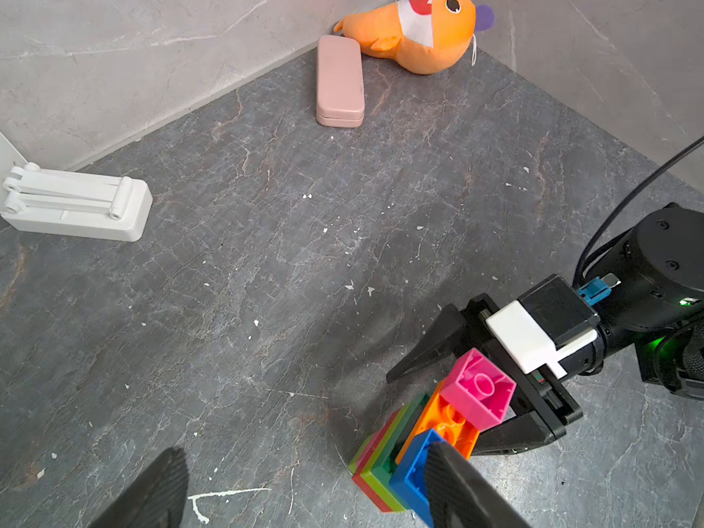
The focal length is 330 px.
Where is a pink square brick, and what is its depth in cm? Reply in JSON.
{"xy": [478, 388], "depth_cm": 20.2}
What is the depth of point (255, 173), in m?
0.438
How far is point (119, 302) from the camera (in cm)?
34.8
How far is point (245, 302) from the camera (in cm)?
36.1
